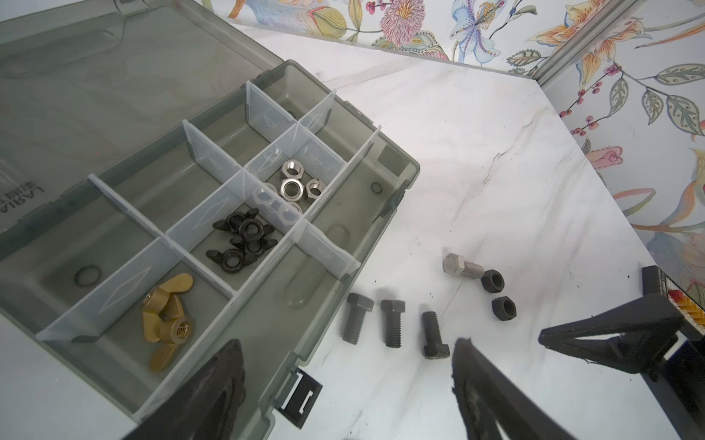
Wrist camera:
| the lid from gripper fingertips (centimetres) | 36 |
